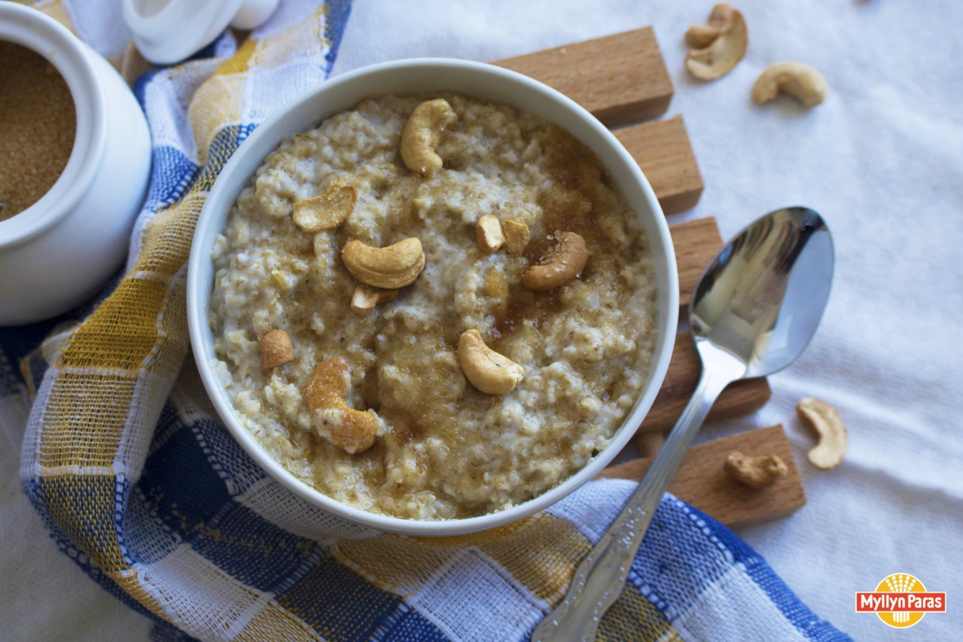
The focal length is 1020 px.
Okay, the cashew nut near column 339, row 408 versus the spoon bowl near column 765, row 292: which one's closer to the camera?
cashew nut

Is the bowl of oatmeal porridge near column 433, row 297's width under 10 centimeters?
no

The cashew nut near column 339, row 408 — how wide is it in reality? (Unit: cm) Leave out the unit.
1.7

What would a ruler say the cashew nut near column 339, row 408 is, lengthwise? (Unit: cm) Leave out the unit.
2.7

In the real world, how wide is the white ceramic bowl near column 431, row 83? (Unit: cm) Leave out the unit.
14.0

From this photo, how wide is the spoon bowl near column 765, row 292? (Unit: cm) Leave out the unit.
4.1

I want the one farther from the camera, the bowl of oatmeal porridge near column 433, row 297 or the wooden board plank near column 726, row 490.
wooden board plank

